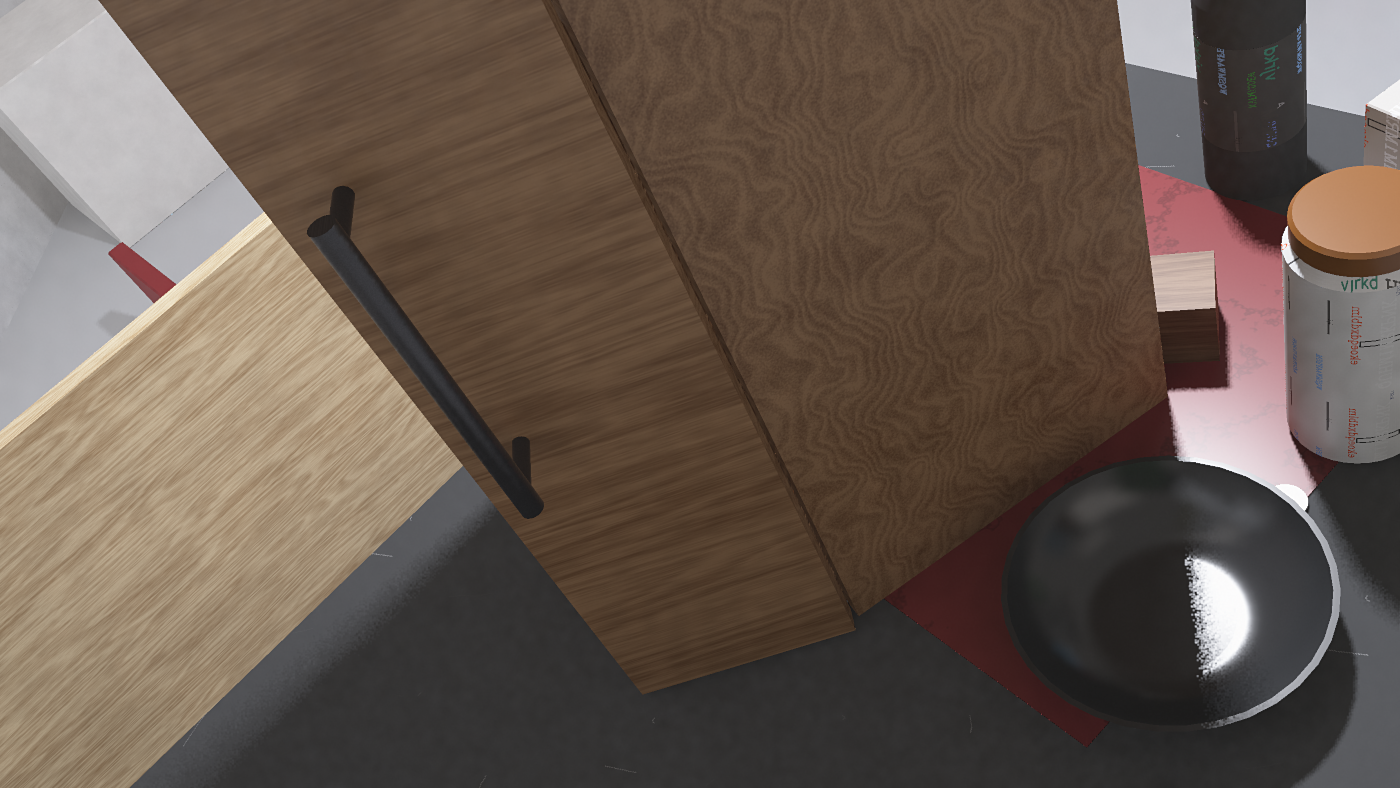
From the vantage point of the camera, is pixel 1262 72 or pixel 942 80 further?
pixel 1262 72

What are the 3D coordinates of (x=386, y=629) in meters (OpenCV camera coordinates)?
(-0.201, 0.151, 0.818)

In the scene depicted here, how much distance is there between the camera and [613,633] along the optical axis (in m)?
0.67

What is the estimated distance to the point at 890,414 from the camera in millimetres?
622

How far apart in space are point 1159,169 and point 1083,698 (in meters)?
0.40

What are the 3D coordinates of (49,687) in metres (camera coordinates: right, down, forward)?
(-0.497, 0.224, 0.977)

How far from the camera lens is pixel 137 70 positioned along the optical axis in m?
3.05

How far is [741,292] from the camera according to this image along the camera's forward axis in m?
0.53

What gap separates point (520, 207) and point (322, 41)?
0.09 meters

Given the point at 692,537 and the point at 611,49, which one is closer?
the point at 611,49

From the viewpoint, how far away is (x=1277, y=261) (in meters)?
0.76

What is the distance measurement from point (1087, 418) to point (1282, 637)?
15.4 cm

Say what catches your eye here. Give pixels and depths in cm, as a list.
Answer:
- bowl [1170, 593]: 64.5 cm

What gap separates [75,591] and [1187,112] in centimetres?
87.6

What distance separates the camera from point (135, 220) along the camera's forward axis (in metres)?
3.17

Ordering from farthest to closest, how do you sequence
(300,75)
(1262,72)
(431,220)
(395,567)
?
(395,567)
(1262,72)
(431,220)
(300,75)

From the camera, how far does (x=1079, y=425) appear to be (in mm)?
702

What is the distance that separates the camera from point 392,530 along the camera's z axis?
3.755 ft
